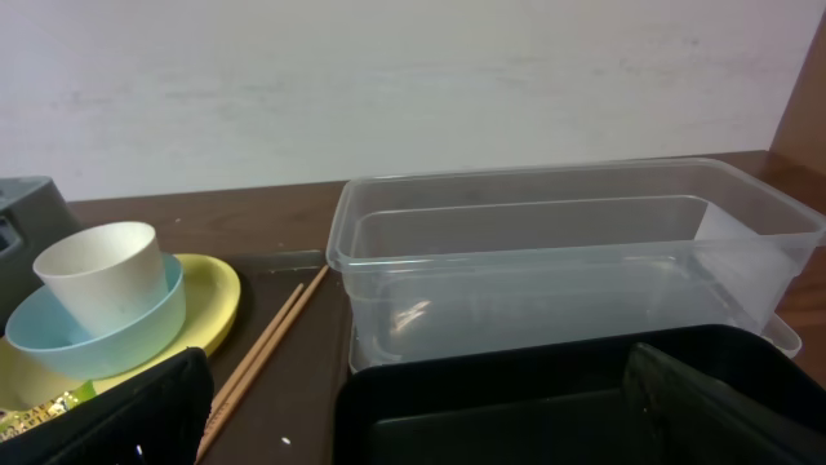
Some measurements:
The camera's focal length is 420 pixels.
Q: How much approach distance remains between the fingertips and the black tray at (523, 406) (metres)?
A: Around 0.125 m to go.
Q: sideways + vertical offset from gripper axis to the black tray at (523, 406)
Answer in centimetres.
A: Go 7.2 cm right and 14.1 cm down.
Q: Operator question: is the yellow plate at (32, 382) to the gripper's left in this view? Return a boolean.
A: True
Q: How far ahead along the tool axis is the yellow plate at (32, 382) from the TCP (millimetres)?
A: Close to 162 mm.
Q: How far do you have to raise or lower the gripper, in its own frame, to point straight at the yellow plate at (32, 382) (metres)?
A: Shift 0.162 m down.
